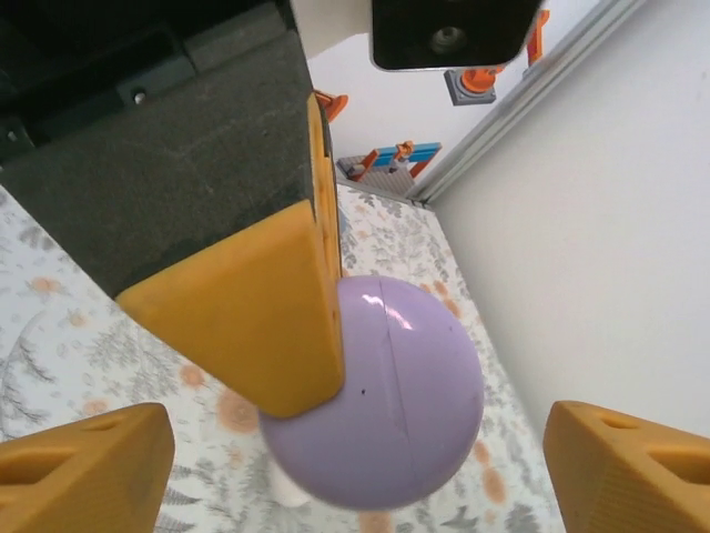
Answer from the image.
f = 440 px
Relative to the camera, point (450, 126) sits at a depth of 79.9 centimeters.
Point (450, 126) and point (519, 131) sit about 13.4 centimeters from each other.
Measured in 3D, the distance from point (528, 249) to point (534, 76) is 29.3 centimeters.
